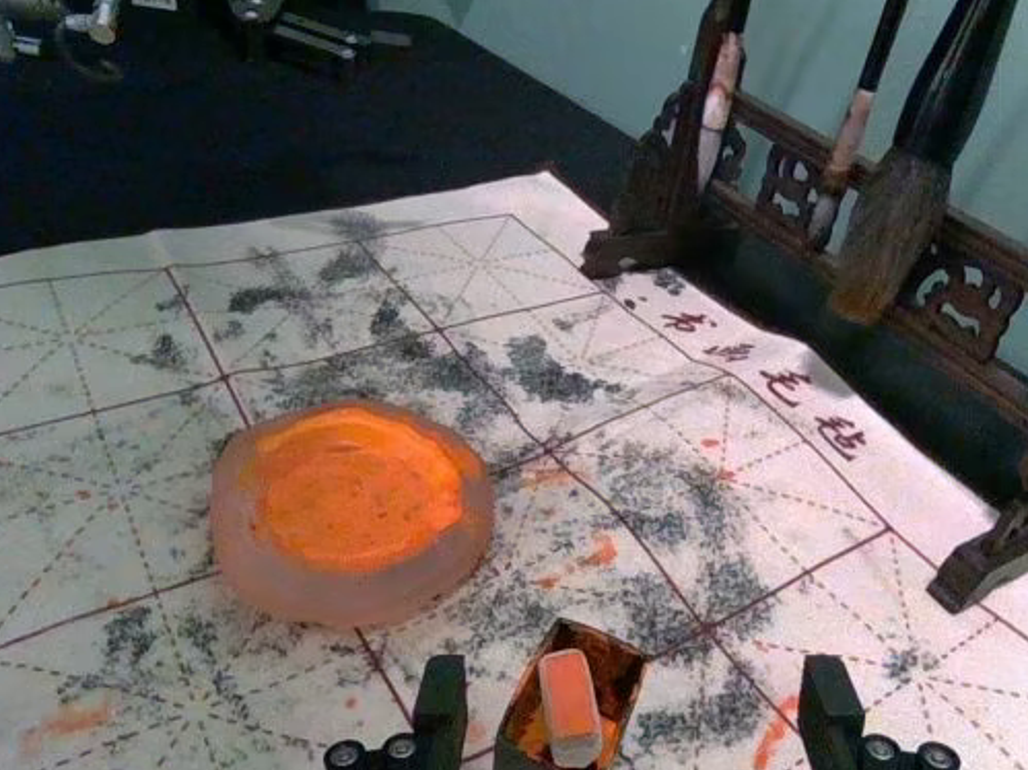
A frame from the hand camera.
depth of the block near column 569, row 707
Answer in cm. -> 16.3
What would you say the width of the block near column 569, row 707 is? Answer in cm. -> 1.1
